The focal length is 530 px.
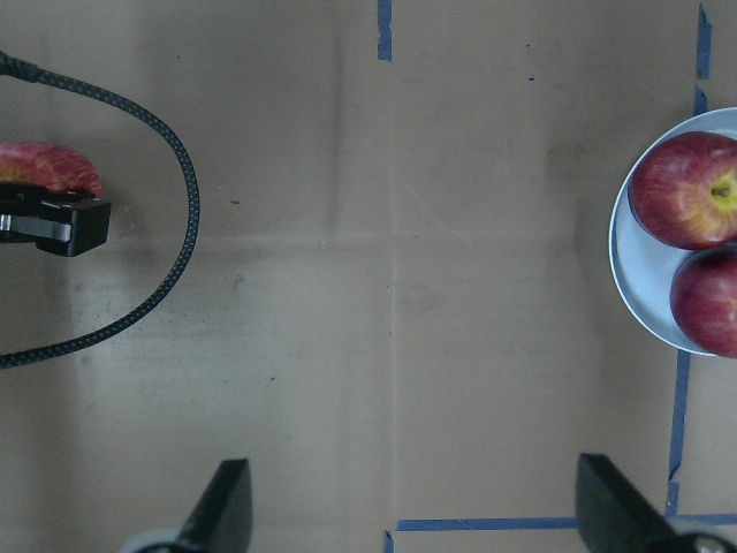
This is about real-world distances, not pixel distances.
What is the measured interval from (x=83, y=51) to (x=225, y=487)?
382 mm

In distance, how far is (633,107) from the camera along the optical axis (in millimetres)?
395

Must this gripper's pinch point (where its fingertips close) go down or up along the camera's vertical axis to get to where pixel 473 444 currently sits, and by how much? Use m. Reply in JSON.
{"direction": "down", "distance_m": 0.079}

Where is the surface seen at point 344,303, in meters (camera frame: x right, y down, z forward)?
(-0.024, 0.024, 0.415)

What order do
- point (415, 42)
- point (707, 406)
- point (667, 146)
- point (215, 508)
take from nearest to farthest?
1. point (215, 508)
2. point (667, 146)
3. point (415, 42)
4. point (707, 406)

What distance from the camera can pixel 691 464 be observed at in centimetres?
43.6

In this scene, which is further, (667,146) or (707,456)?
(707,456)

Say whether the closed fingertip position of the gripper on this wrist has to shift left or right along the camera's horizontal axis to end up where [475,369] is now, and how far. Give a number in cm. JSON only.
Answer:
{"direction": "right", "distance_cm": 6.8}

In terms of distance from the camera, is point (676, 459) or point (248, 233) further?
point (676, 459)

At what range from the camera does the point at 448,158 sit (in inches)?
15.76

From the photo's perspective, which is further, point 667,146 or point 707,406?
point 707,406

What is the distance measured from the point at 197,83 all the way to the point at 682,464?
48.7cm

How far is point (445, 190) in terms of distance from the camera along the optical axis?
15.89 inches

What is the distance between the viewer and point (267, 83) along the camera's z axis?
0.392m

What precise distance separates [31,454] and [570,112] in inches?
19.83

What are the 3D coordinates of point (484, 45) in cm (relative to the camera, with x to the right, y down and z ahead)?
(7.9, -16.6, 38.9)

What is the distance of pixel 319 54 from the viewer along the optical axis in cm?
38.9

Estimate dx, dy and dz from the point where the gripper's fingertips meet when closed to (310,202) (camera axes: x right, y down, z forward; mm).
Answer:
(-60, -114, 245)

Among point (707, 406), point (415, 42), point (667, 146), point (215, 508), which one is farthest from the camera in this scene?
point (707, 406)

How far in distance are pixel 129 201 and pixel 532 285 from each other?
1.034ft

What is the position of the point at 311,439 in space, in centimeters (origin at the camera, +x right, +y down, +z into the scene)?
(-5.2, 13.5, 43.1)

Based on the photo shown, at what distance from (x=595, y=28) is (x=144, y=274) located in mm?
385

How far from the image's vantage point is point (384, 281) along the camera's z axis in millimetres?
413

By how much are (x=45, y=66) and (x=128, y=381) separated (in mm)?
246

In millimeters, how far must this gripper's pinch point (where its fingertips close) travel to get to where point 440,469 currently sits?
296

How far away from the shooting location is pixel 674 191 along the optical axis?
33.9 centimetres

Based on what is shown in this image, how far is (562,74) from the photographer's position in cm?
39.2
